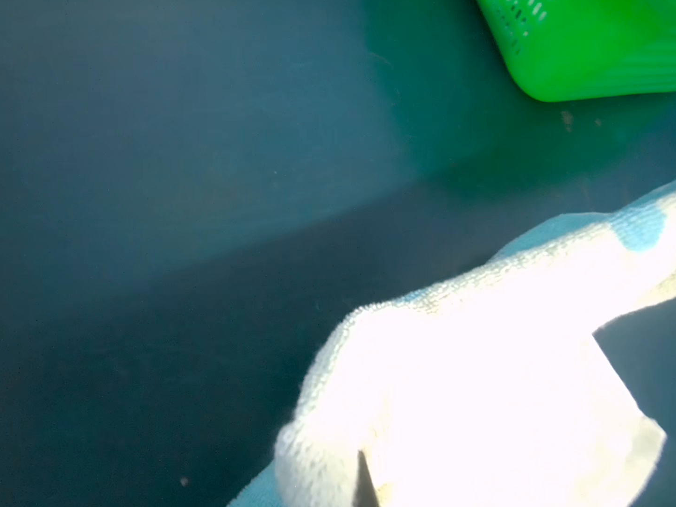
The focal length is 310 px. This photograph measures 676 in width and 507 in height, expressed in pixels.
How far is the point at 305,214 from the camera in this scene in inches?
6.78

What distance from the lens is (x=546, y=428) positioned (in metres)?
0.159

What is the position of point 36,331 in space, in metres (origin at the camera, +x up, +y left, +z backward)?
(-0.028, 0.118, -0.119)

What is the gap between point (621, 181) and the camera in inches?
11.09

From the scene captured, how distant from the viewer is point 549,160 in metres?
0.257

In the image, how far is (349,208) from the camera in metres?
0.183

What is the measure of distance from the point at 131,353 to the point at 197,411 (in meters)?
0.036

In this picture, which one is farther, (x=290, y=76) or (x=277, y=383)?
(x=290, y=76)

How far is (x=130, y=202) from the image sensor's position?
0.146 metres

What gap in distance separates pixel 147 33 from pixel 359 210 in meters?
0.143

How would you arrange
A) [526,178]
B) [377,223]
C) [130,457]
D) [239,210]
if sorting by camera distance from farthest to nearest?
[526,178], [377,223], [239,210], [130,457]

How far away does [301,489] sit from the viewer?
6.8cm

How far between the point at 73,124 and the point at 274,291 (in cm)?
11.7

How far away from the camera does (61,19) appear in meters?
0.164

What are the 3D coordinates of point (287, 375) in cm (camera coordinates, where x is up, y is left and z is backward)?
(-5.4, 2.4, -14.3)

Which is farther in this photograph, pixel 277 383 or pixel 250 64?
pixel 250 64

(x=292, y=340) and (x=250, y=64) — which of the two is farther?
(x=250, y=64)

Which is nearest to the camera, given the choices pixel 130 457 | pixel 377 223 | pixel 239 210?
pixel 130 457

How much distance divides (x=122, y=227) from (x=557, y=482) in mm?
246

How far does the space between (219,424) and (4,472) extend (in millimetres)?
72

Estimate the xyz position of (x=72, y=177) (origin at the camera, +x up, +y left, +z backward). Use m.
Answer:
(0.031, 0.118, -0.142)

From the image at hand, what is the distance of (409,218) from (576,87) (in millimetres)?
167

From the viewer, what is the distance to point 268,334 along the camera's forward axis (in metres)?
0.146
